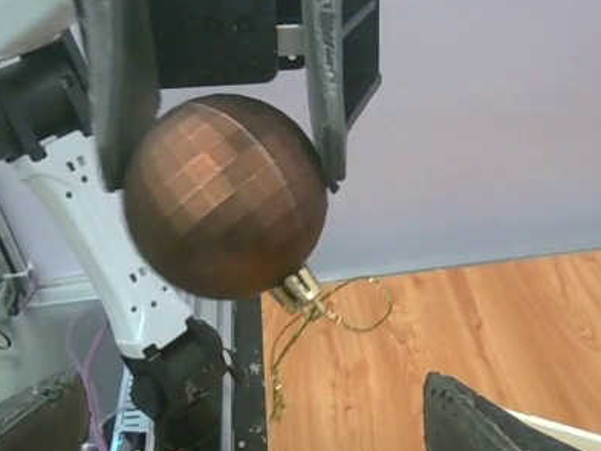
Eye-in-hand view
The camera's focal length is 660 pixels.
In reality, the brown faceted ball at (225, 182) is 45 mm wide.
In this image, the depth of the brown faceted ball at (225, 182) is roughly 133 mm.
